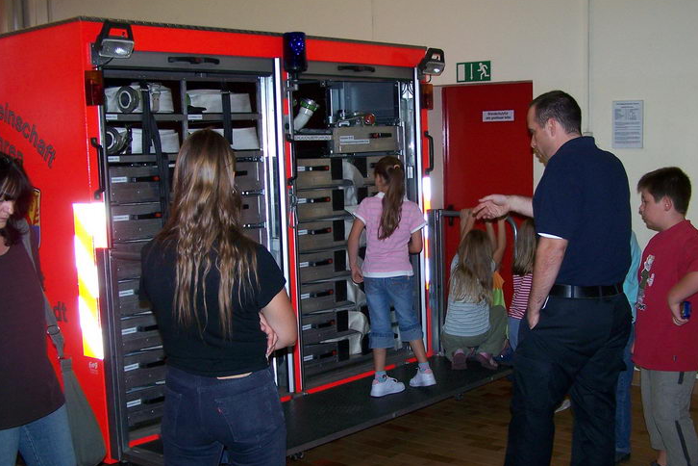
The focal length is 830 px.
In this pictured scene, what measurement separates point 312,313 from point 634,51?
11.1 ft

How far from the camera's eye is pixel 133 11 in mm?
10438

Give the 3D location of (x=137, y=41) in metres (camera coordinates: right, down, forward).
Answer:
(-1.16, -1.05, 4.61)

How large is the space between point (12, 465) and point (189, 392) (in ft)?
2.79

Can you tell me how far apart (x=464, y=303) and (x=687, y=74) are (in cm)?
254

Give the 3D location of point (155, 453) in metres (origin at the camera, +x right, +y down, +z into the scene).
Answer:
(-1.06, 1.21, 4.57)

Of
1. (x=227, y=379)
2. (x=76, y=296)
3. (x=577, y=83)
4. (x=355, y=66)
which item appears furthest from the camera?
(x=577, y=83)

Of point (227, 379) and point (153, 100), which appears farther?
point (153, 100)

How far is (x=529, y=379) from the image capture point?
3750 millimetres

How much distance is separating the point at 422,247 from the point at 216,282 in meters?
3.62

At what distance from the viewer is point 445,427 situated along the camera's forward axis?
229 inches

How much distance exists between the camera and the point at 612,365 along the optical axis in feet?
12.5

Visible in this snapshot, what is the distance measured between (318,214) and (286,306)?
3.18 m

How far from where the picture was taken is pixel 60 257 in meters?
4.78

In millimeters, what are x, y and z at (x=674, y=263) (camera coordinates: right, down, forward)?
(1663, 155, 4220)

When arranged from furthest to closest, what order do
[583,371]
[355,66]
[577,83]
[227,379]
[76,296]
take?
[577,83], [355,66], [76,296], [583,371], [227,379]

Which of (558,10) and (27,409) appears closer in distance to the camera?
(27,409)

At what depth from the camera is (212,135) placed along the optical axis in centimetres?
280

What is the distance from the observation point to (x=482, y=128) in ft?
26.6

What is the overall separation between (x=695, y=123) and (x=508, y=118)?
1847 millimetres

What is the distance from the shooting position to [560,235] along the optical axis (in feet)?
11.8

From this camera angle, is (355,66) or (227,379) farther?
(355,66)

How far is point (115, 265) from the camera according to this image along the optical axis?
461cm
